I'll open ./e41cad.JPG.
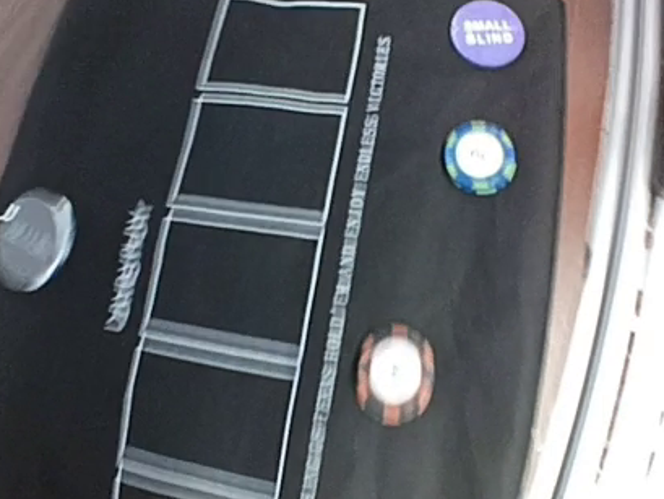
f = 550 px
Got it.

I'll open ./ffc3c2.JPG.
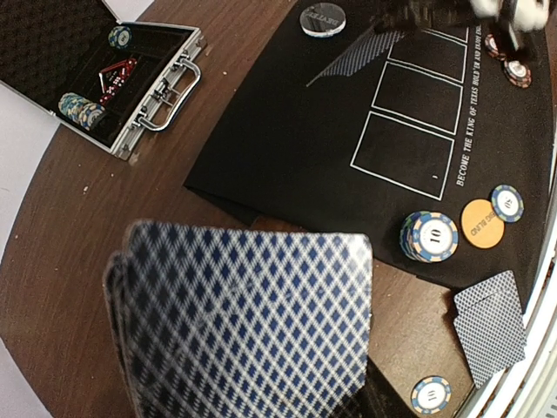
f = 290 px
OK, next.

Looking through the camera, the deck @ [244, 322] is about six centimetres away.
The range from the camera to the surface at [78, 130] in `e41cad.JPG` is thirty-four centimetres.
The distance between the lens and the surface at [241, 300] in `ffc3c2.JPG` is six centimetres.
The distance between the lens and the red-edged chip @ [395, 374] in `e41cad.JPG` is twenty-eight centimetres.
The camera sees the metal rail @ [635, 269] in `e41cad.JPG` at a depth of twenty-eight centimetres.
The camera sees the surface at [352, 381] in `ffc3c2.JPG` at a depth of seven centimetres.
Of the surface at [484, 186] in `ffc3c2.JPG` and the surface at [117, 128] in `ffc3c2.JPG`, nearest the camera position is the surface at [484, 186] in `ffc3c2.JPG`.
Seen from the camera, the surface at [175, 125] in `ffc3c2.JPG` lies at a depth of thirty-four centimetres.
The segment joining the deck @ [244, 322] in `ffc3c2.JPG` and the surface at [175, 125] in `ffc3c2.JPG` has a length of thirty-four centimetres.
